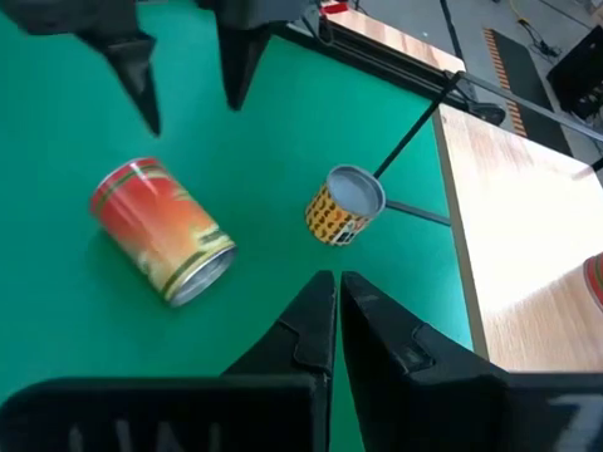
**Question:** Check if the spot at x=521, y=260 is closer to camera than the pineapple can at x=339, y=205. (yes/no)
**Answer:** yes

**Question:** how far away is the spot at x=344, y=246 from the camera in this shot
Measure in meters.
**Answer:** approx. 0.434 meters

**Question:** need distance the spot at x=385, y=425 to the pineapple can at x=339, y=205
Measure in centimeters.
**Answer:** approx. 32.3 centimeters

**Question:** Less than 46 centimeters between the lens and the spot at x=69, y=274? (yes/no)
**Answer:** yes

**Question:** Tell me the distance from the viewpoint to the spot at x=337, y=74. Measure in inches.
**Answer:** approx. 24.2 inches

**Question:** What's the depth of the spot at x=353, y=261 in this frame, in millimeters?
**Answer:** approx. 428 millimeters

